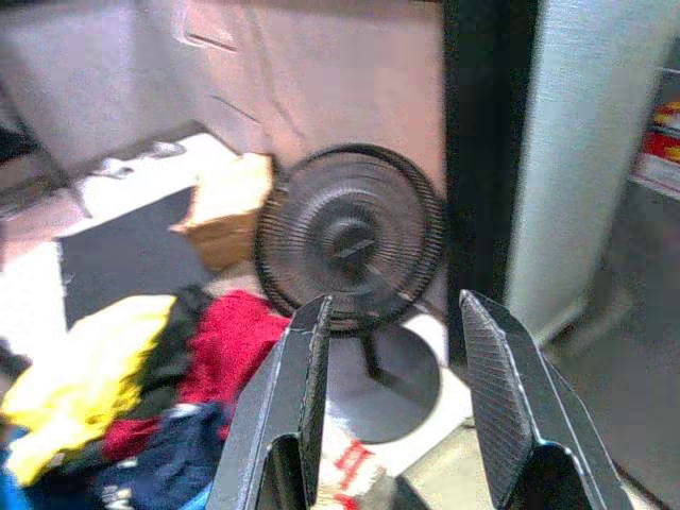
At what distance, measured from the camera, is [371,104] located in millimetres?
903

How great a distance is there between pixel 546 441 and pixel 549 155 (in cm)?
58.2

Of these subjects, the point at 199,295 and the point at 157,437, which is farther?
the point at 199,295

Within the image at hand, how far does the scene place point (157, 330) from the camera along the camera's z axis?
20.56 inches

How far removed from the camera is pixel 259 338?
0.496 m

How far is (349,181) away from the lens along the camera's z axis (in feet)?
2.170

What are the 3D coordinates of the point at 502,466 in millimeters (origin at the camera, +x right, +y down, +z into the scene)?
(29, 38, 78)

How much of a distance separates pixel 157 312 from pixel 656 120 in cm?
66.4

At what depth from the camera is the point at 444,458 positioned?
0.898m

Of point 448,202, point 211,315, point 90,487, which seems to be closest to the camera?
point 90,487

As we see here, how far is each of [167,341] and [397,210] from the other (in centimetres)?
39.1

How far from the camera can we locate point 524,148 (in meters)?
0.559

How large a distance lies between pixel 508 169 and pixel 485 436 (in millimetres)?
567

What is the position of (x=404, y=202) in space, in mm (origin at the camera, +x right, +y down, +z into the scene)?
(98, -85, 695)

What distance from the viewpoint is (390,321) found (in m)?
0.740

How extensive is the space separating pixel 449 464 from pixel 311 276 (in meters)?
0.531

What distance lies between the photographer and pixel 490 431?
0.084m

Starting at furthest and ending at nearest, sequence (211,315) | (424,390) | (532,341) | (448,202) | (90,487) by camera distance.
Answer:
(424,390) > (448,202) > (211,315) > (90,487) > (532,341)

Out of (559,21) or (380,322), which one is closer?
(559,21)

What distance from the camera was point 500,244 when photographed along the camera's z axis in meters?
0.673

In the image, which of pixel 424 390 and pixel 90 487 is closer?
pixel 90 487

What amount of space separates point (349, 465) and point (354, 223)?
39.1cm

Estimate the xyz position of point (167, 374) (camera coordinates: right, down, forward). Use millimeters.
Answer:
(-201, 137, 495)
